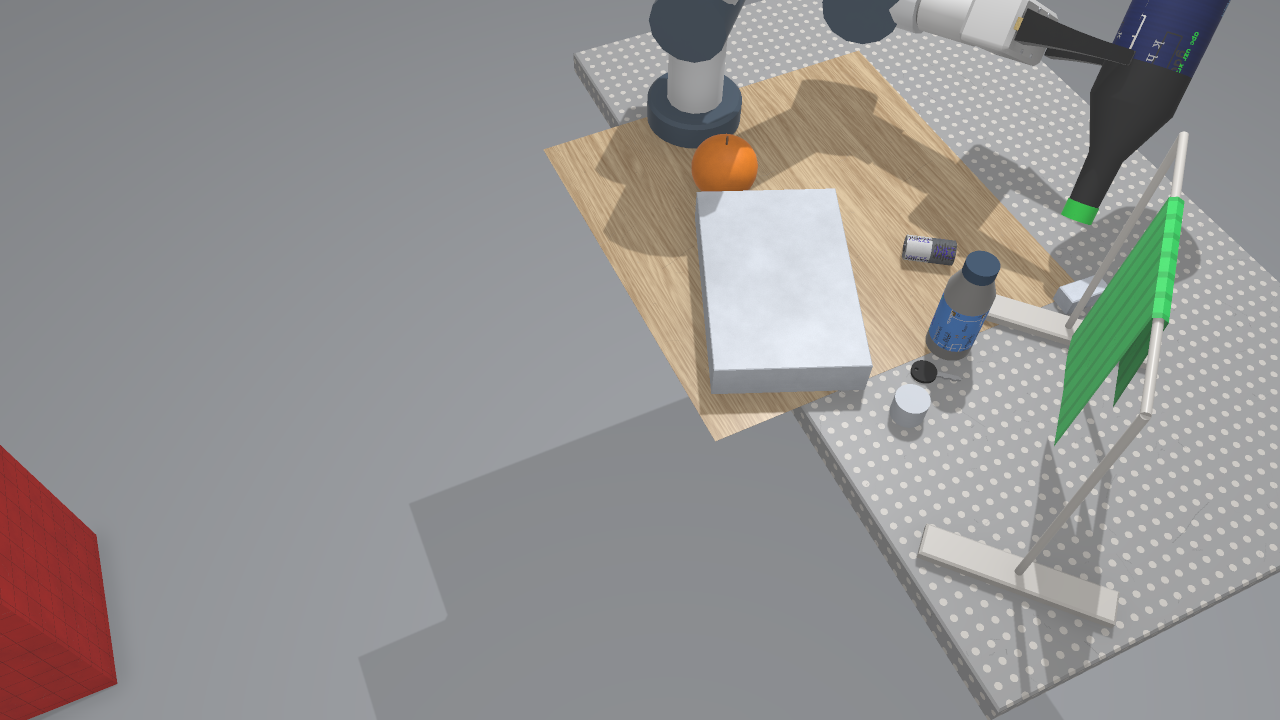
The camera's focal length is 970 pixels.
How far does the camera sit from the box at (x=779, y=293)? Around 93.5cm.
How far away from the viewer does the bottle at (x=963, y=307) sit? Estimated at 87.6cm.
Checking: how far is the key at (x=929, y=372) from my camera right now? About 92.8cm.
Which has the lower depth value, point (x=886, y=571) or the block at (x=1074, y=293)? The block at (x=1074, y=293) sits closer.
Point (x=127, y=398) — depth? 203.5cm.
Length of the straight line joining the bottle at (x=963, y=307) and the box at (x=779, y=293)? Roughly 16.9cm.
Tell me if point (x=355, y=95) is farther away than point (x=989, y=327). Yes
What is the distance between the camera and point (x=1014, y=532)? Estimated at 83.6cm.
